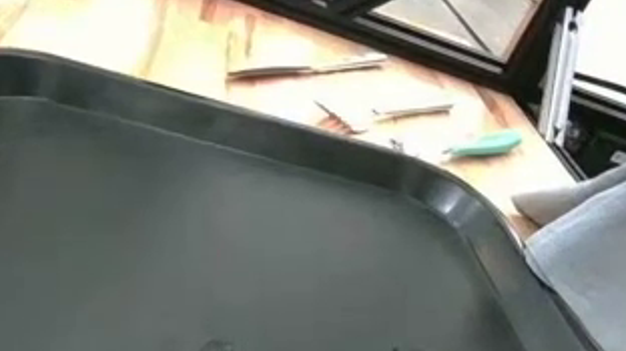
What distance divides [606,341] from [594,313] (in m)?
0.017

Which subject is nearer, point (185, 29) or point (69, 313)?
point (69, 313)

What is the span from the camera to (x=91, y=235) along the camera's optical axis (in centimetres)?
30.6

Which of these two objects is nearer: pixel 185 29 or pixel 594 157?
pixel 185 29

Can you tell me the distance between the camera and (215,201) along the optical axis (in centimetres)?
37.9

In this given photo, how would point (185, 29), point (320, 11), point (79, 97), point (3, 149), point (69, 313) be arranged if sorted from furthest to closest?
point (320, 11)
point (185, 29)
point (79, 97)
point (3, 149)
point (69, 313)

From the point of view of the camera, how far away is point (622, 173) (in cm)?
41.0

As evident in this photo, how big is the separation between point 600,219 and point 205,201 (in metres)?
0.232

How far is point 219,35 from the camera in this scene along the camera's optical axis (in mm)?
649

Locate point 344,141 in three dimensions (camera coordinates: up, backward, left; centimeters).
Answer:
(2.3, -46.6, -2.1)

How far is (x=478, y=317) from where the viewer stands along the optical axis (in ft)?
1.248

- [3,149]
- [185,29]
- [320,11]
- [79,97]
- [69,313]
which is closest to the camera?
[69,313]

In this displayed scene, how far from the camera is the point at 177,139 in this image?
42.7 centimetres

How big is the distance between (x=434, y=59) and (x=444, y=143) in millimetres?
233

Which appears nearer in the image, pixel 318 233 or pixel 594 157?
pixel 318 233

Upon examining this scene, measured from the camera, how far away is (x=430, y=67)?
32.51 inches

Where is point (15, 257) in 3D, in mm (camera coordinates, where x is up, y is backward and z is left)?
(-36, -272, 131)

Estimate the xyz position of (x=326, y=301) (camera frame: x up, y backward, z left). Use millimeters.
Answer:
(-66, -334, -6)

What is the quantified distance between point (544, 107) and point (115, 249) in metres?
0.613

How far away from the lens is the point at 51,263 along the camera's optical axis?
27.8cm

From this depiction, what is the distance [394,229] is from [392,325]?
0.334ft

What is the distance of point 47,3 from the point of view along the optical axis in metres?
0.566

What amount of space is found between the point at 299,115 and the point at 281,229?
193mm
